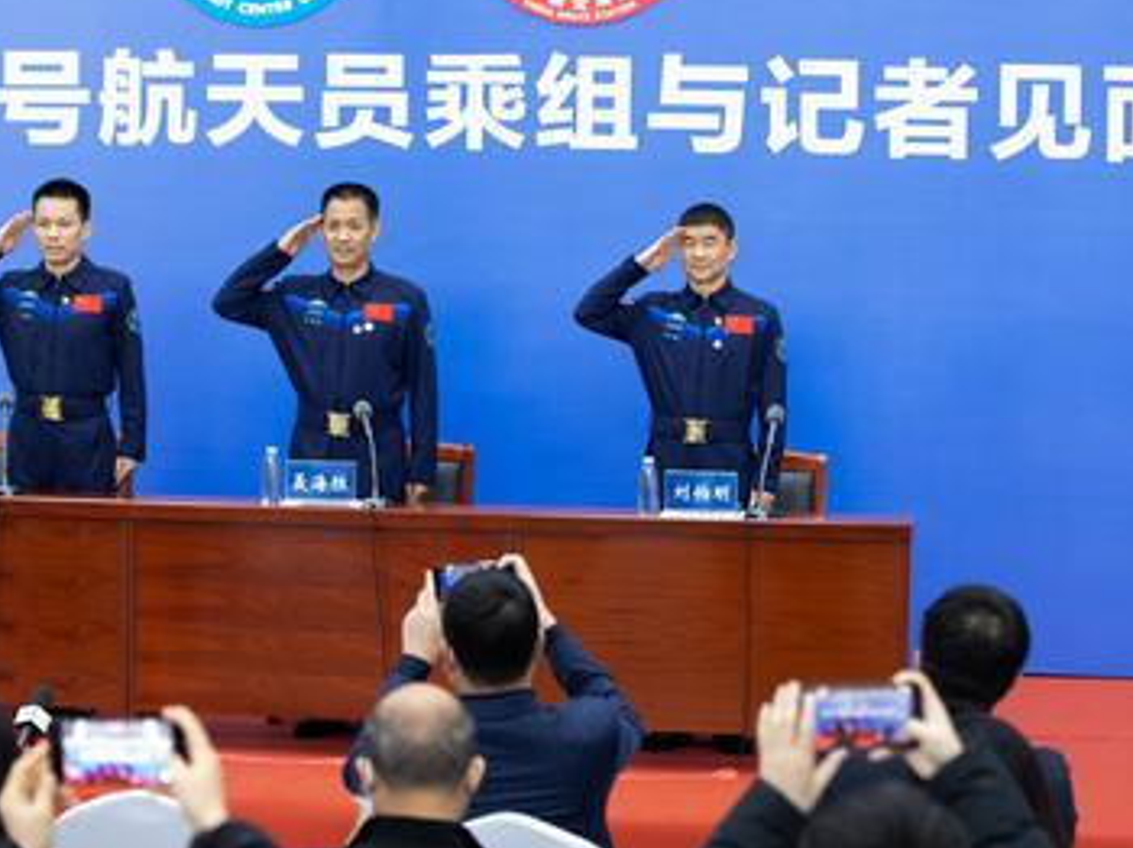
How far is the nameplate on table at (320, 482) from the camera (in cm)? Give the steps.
Edges: (281, 482), (358, 484)
Actual size across the view ≈ 17.4 cm
Apparent size = sqrt((358 - 281)^2 + (484 - 482)^2) = 77 px
Focal length ≈ 2130 px
Distance = focal length * actual size / apparent size = 2130 * 17.4 / 77 = 481.3 cm
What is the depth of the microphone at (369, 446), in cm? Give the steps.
Edges: (361, 399), (375, 505)
Actual size across the view ≈ 25.0 cm
Apparent size = sqrt((375 - 361)^2 + (505 - 399)^2) = 107 px
Distance = focal length * actual size / apparent size = 2130 * 25.0 / 107 = 497.7 cm
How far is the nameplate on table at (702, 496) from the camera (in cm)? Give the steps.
Edges: (662, 493), (741, 495)
Actual size across the view ≈ 17.5 cm
Apparent size = sqrt((741 - 662)^2 + (495 - 493)^2) = 79 px
Distance = focal length * actual size / apparent size = 2130 * 17.5 / 79 = 471.8 cm
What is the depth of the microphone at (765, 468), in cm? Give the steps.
Edges: (779, 405), (758, 518)
Actual size across the view ≈ 26.0 cm
Apparent size = sqrt((779 - 758)^2 + (518 - 405)^2) = 115 px
Distance = focal length * actual size / apparent size = 2130 * 26.0 / 115 = 481.6 cm
